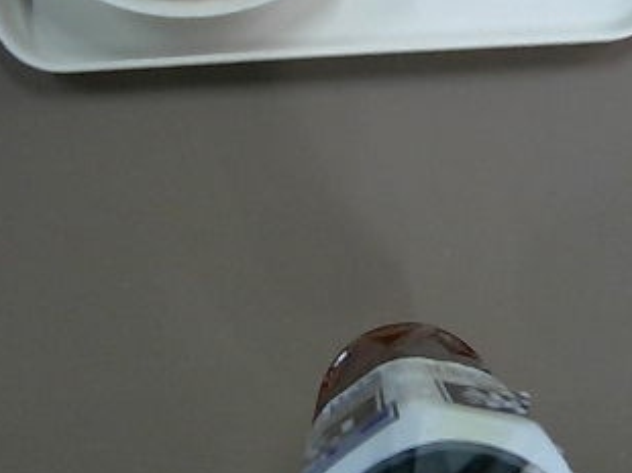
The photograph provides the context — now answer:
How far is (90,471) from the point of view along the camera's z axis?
0.425m

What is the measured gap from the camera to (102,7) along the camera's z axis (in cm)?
42.9

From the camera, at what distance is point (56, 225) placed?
430mm

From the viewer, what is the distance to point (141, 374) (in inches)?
16.70

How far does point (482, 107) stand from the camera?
411 mm

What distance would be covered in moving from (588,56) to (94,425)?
0.270 metres

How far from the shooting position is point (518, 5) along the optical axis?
0.409 metres

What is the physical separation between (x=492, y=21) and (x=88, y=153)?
191 millimetres

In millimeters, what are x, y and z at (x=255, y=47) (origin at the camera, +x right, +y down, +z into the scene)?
(-27, -85, 420)

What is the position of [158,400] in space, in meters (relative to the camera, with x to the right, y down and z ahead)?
(-0.068, 0.070, 0.423)

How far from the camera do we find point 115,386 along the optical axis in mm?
425

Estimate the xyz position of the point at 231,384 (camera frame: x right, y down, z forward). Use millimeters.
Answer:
(-36, 63, 420)

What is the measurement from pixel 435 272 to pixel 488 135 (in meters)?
0.065

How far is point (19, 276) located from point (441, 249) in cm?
18.7

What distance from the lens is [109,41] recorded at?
42.8cm

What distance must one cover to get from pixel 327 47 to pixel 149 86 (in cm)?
8.3

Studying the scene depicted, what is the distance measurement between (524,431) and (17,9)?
0.316 m

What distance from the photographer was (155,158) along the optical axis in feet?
1.400
